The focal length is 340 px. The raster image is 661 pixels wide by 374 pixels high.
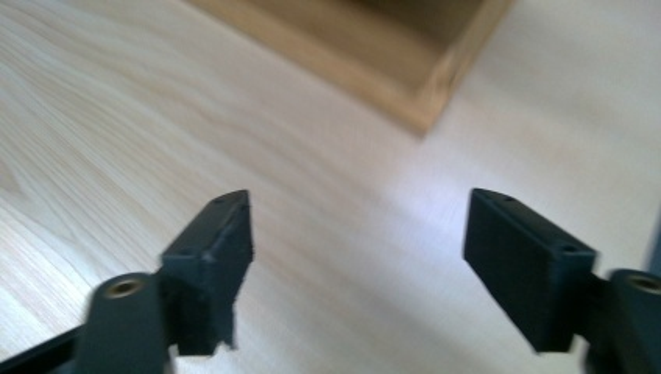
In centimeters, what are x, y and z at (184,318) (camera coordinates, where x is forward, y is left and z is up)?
(7.0, 3.0, -2.7)

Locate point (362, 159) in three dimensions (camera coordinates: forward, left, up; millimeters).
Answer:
(224, -21, 18)

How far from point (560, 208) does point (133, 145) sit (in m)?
0.280

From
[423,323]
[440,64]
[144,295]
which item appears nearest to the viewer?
[144,295]

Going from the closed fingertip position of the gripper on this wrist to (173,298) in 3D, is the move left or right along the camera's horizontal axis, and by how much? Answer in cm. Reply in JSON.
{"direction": "left", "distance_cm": 4.0}

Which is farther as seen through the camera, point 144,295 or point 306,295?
point 306,295

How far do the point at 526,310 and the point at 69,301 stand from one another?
216mm

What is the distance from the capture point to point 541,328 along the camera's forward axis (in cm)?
7.2

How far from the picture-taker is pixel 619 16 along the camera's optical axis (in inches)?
11.37

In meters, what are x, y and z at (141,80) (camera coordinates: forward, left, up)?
(0.240, 0.135, 0.076)

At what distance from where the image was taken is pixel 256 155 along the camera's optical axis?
22.1cm

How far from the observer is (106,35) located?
0.837 ft

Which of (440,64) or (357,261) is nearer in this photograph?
(357,261)

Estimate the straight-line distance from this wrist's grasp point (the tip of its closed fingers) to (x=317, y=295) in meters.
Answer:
0.096

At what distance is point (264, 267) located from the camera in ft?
0.637

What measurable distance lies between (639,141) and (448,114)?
139 millimetres

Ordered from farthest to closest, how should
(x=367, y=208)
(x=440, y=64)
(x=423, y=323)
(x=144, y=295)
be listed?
(x=440, y=64), (x=367, y=208), (x=423, y=323), (x=144, y=295)

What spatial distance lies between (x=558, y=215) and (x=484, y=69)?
0.120m

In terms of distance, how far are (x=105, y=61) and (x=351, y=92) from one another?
0.594 feet

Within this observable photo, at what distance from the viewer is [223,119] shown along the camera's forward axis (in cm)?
23.1

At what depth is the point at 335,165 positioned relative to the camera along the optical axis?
221mm

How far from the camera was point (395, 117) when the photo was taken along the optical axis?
23.3cm

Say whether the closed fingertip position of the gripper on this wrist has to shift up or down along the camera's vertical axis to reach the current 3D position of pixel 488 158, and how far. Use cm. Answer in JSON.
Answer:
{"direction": "up", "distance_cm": 2.6}

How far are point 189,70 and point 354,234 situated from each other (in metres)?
0.168

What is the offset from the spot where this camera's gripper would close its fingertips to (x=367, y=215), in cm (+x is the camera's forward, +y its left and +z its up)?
(9.7, -1.4, -1.1)

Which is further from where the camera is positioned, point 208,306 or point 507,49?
point 507,49

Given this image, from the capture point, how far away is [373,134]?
231 millimetres
